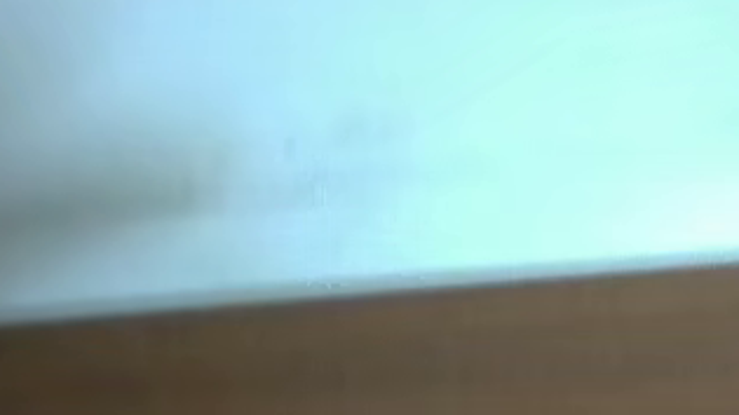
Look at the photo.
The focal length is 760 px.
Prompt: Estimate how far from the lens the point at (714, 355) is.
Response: 47 cm

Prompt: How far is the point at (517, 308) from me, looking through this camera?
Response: 52 cm

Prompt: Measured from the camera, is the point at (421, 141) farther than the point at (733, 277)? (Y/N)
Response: N

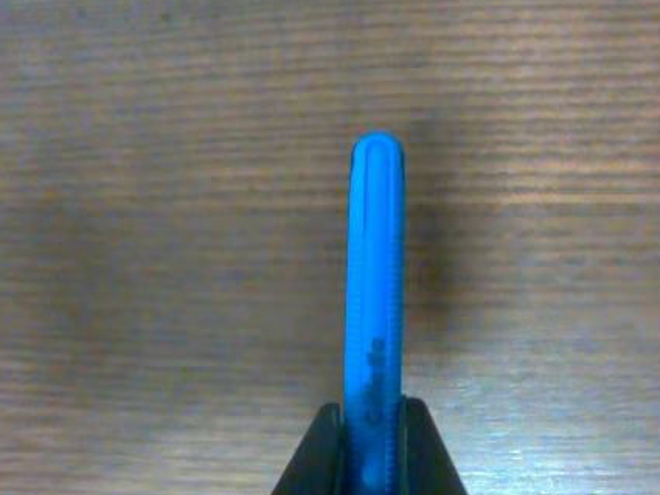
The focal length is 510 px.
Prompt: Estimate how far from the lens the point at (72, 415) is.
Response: 12 cm

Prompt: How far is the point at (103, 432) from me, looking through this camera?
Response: 12 cm

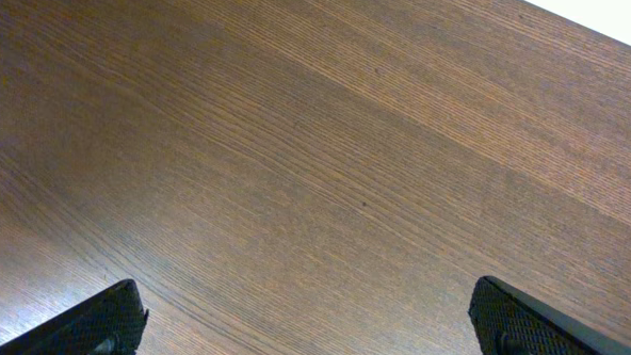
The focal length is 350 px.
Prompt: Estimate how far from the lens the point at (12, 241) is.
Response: 36 cm

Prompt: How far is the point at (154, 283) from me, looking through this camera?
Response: 34 cm

